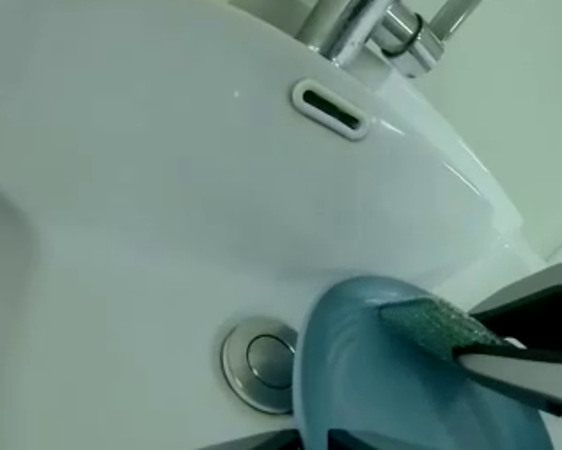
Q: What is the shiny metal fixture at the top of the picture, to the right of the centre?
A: A faucet
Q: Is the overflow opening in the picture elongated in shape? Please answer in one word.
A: Yes
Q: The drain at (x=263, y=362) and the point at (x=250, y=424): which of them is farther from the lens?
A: The drain at (x=263, y=362).
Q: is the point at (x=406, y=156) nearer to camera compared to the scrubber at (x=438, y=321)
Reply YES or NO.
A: NO.
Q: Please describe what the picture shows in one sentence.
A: The picture shows a white sink with a chrome faucet and a round metal drain stopper, along with a blue dish and a green scrubber held against it at the lower right.
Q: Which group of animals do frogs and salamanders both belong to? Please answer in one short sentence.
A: Frogs and salamanders are both amphibians.
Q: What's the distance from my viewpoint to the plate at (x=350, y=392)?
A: 121 millimeters.
